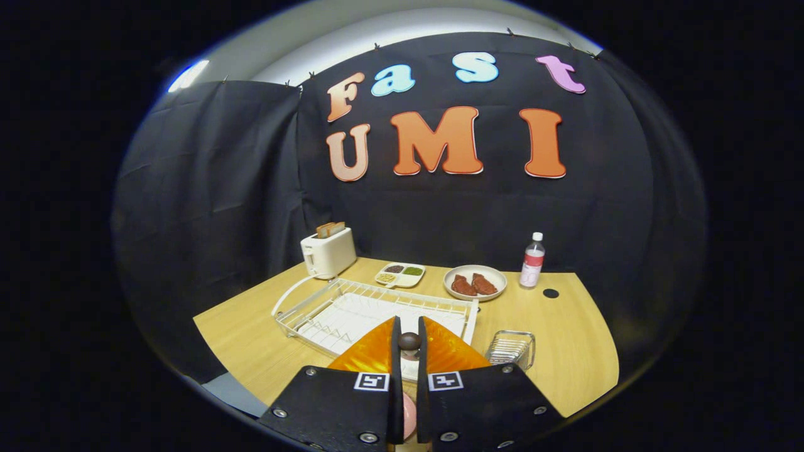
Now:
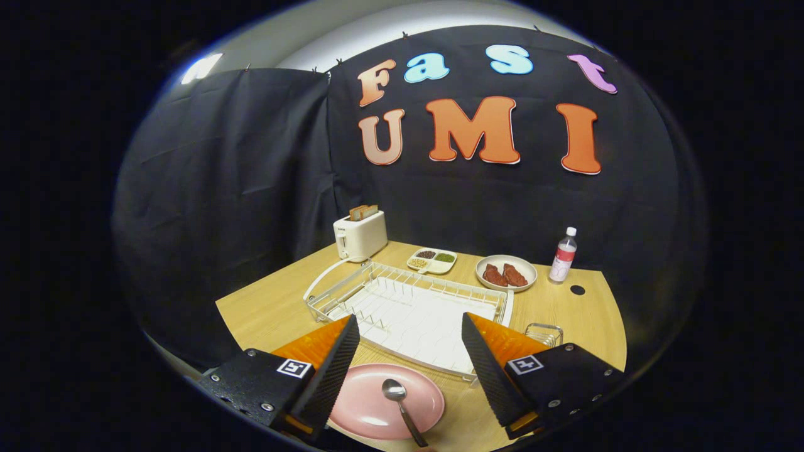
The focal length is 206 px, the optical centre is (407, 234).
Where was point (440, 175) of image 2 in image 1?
[405, 189]
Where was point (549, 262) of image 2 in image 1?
[518, 269]
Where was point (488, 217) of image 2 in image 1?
[454, 228]
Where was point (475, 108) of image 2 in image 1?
[438, 119]
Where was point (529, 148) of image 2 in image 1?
[492, 156]
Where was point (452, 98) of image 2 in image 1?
[416, 110]
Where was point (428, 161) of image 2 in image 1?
[393, 175]
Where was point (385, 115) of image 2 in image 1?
[352, 131]
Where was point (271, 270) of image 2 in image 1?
[245, 288]
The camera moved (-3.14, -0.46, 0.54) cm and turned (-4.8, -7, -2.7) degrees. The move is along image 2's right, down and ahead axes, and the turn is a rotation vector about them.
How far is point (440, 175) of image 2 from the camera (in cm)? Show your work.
In image 1: (405, 189)
Lens distortion: too large to triangulate
Depth ≈ 77.0 cm
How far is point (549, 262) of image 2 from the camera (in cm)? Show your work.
In image 1: (518, 269)
Lens distortion: too large to triangulate
Depth ≈ 63.8 cm
